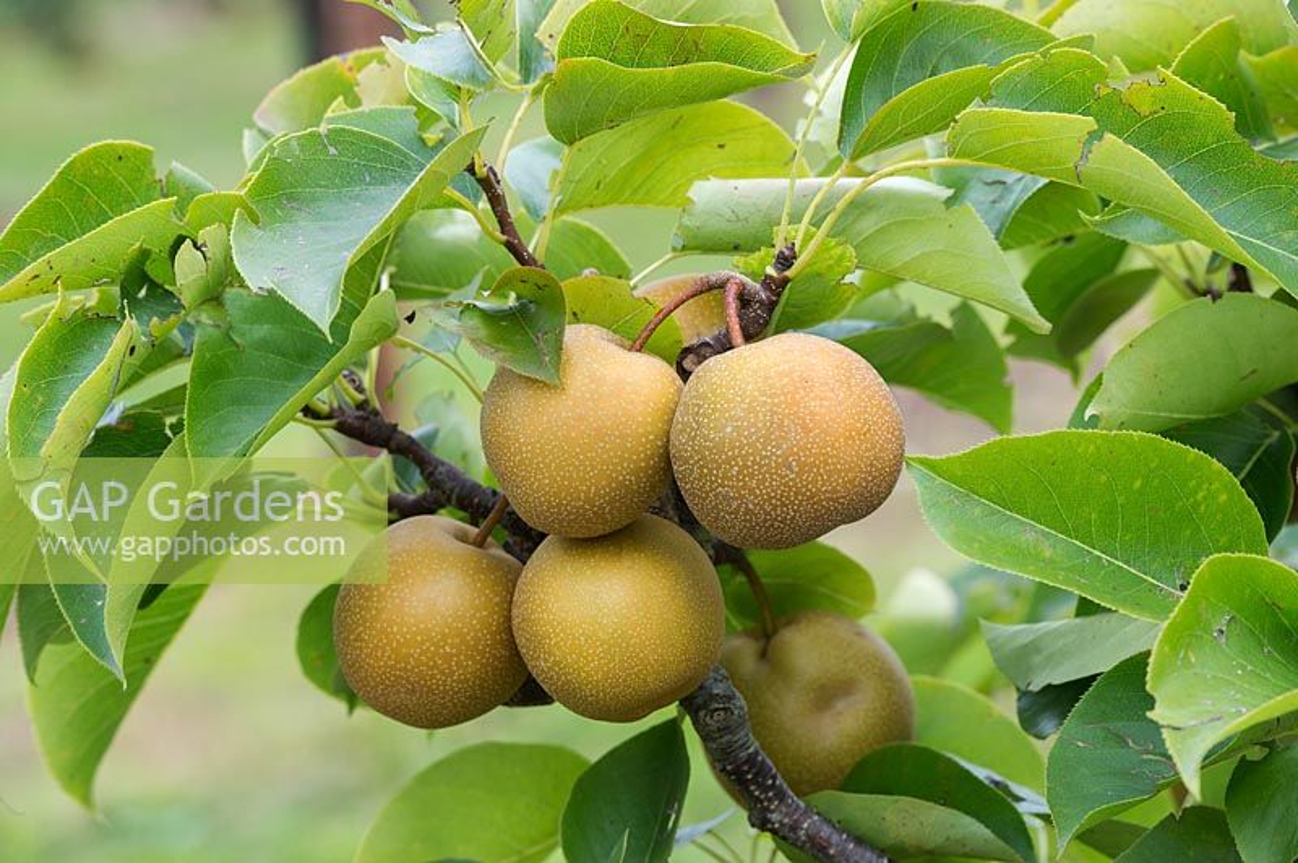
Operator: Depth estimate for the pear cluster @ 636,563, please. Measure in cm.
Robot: 76.4 cm.
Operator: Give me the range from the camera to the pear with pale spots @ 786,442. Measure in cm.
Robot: 71.2 cm.
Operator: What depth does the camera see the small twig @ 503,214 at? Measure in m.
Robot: 0.786 m.
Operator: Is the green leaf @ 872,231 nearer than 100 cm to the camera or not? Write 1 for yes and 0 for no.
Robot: 1
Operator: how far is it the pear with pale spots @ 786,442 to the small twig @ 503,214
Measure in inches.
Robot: 5.4 in.
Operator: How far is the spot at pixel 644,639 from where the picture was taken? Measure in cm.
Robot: 75.6 cm.
